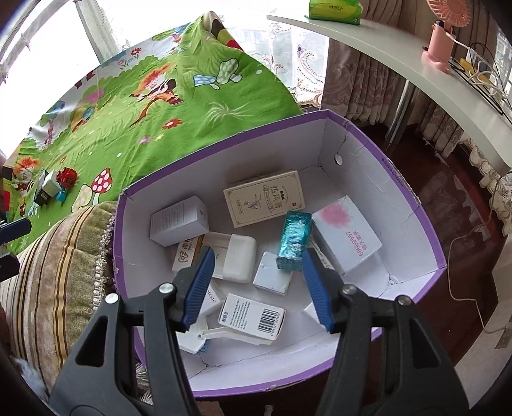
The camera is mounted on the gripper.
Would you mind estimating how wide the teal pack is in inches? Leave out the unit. 1.2
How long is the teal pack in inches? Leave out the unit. 2.8
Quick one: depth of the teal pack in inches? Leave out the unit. 8.4
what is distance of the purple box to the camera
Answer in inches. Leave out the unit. 6.3
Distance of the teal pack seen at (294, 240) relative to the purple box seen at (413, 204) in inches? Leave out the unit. 5.4
